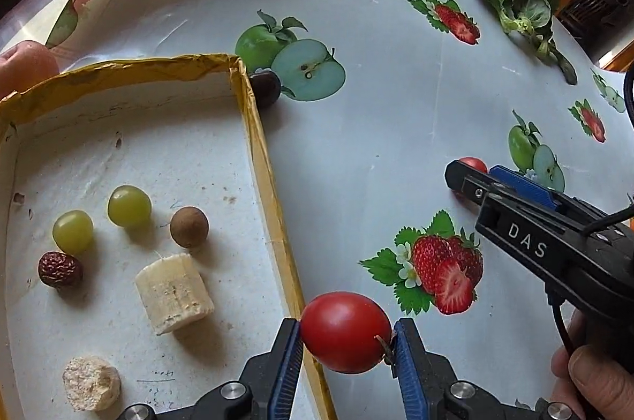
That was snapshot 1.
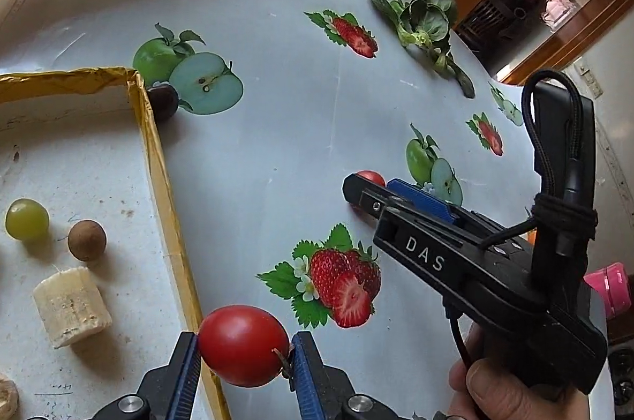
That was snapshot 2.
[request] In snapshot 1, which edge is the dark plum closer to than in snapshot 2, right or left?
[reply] right
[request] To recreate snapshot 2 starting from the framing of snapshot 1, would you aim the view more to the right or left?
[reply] right
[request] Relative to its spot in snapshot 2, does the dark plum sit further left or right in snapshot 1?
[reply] right
